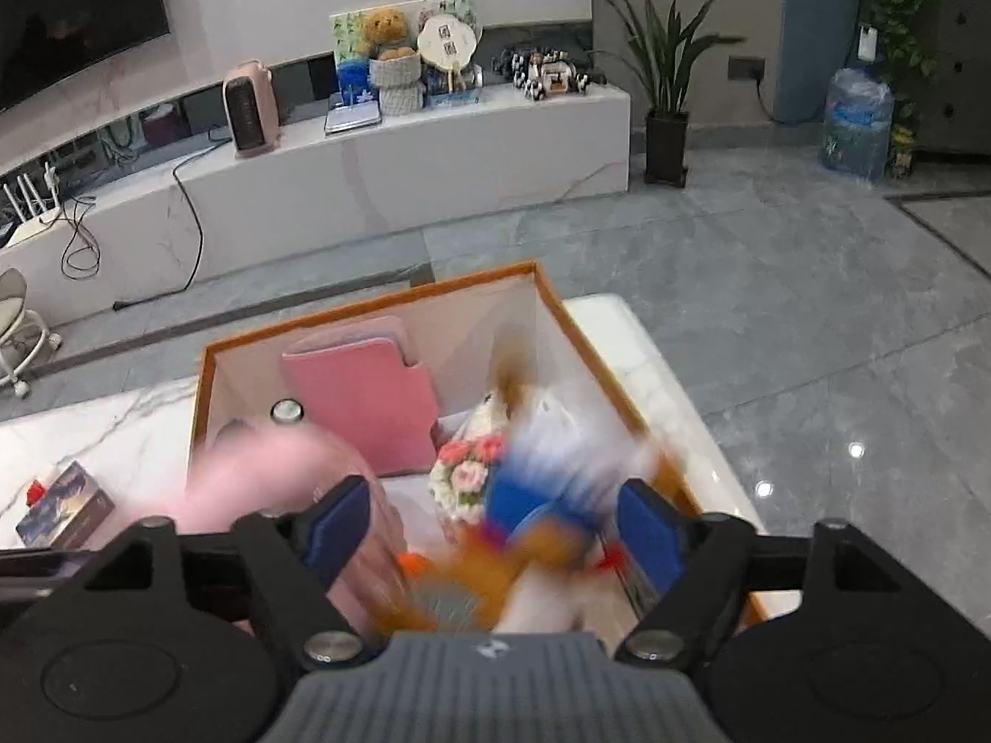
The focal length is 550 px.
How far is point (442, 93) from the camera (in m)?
1.360
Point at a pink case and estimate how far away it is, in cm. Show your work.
Pixel: (357, 388)
Edges: (307, 415), (435, 400)
Size in pixels = sqrt((435 - 307)^2 + (415 - 400)^2) = 129 px
True size: about 8.1 cm
Distance = focal length * true size / size in pixels = 550 * 8.1 / 129 = 34.5 cm
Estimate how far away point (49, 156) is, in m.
1.209
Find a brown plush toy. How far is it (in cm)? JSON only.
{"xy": [385, 25], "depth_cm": 123.5}
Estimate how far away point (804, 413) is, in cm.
88.4
